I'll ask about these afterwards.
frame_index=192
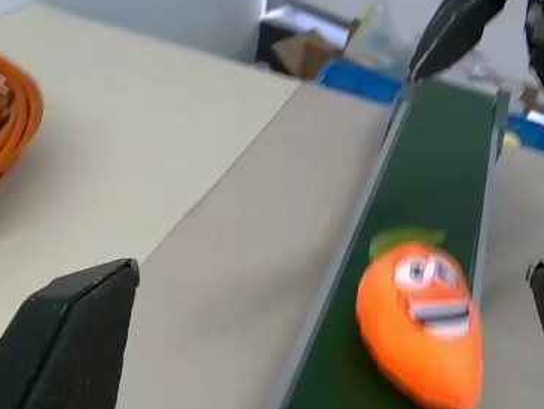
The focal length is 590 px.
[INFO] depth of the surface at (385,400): 272mm
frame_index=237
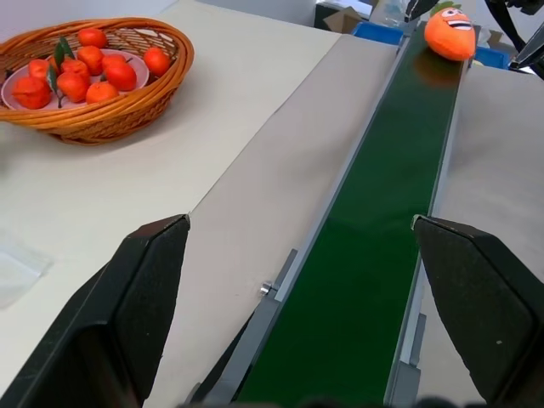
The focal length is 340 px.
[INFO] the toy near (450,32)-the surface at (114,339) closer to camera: the surface at (114,339)
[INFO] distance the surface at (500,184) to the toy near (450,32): 213mm
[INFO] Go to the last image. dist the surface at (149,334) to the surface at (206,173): 321mm
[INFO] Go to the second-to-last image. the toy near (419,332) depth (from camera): 267mm
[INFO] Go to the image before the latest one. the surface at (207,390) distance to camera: 331mm
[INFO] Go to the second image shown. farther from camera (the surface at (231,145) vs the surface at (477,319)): the surface at (231,145)
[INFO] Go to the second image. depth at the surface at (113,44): 486mm
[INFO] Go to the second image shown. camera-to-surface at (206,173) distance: 381mm
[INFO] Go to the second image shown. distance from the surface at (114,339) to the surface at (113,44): 540mm
